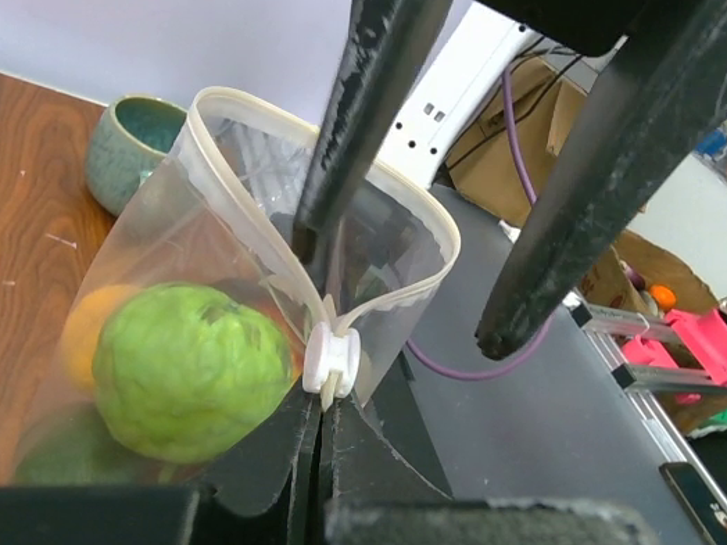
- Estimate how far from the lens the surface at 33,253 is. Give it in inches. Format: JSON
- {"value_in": 16.0}
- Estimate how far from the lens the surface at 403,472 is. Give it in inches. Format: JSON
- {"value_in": 3.0}
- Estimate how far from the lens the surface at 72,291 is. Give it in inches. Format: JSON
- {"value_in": 15.8}
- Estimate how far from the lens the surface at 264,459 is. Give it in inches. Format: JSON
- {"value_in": 3.2}
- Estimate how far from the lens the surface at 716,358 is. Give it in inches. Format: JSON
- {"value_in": 35.6}
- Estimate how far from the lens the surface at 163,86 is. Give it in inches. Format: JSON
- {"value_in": 26.0}
